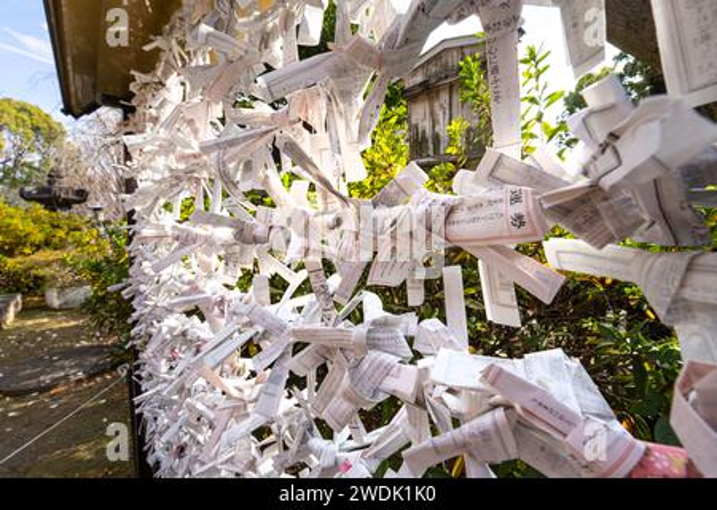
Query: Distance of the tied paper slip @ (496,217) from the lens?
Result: 369 millimeters
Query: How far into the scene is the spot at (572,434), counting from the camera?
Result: 344 millimeters
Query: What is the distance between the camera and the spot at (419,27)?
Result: 389 millimeters
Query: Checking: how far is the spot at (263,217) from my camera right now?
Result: 521 millimeters
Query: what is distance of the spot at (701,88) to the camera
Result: 321 millimeters
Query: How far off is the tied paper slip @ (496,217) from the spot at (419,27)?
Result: 165 millimeters
